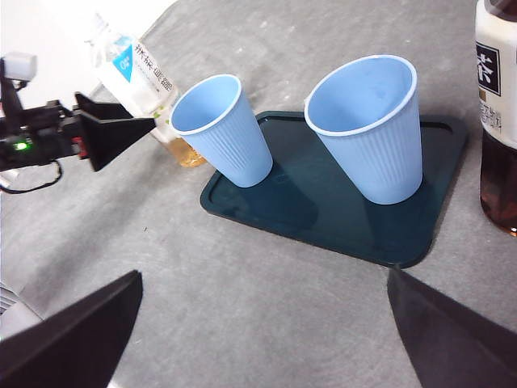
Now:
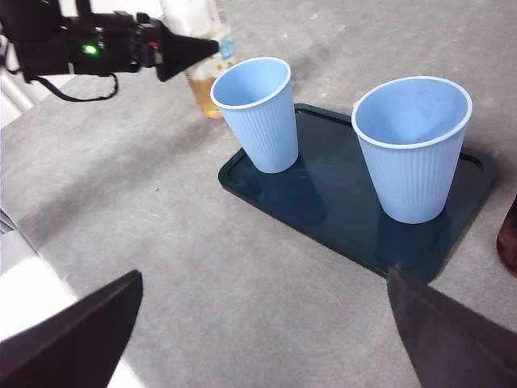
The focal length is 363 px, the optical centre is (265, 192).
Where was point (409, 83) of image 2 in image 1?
[354, 67]
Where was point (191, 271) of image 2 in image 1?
[191, 302]
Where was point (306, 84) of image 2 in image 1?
[268, 91]
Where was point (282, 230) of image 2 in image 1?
[271, 240]
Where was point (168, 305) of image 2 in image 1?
[175, 343]
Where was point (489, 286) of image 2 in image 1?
[483, 248]
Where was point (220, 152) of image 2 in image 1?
[199, 177]
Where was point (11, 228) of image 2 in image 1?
[14, 301]
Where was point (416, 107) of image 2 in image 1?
[368, 89]
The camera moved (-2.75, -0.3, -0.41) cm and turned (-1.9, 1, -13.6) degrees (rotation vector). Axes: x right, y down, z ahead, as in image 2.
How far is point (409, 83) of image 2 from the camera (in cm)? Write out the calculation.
Same point in image 1: (354, 67)
Lens distortion: small
Corrected for the turn = (354, 67) rotated by (1.9, -1, 13.6) degrees = (377, 78)
Shift in x = 377 - 409 = -32 px
Pixels from centre = 377 - 265 = 112 px
Depth = (focal length * move right - pixels from centre * move ahead) / shift = (363 * (-2.75) - 112 * (-0.41)) / (-32) = (-998.25 - (-45.92)) / (-32) = -952.33 / (-32) = 29.8 cm
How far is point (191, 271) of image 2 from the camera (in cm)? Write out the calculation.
Same point in image 1: (191, 302)
Lens distortion: small
Corrected for the turn = (191, 302) rotated by (1.9, -1, 13.6) degrees = (163, 268)
Shift in x = 163 - 191 = -28 px
Pixels from centre = 163 - 265 = -102 px
Depth = (focal length * move right - pixels from centre * move ahead) / shift = (363 * (-2.75) - (-102) * (-0.41)) / (-28) = (-998.25 - 41.82) / (-28) = -1040.07 / (-28) = 37.1 cm
